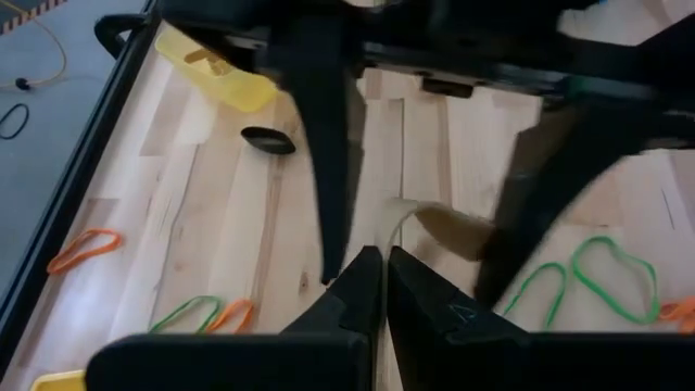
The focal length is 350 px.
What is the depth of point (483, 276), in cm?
12.0
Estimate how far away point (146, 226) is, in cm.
36.6
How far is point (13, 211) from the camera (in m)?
1.616
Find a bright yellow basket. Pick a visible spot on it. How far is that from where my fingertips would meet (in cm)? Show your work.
Where the fingertips would meet: pixel (383, 260), depth ≈ 11.0 cm
Bright yellow basket: pixel (244, 90), depth ≈ 37.8 cm
Forward = object depth - fingertip depth = 37.8 - 11.0 = 26.8 cm
Right of the fingertips ≈ -12.4 cm
Down from the fingertips ≈ -13.6 cm
Distance = sqrt(forward^2 + right^2 + down^2) = sqrt(26.8^2 + (-12.4)^2 + (-13.6)^2) = 32.5 cm
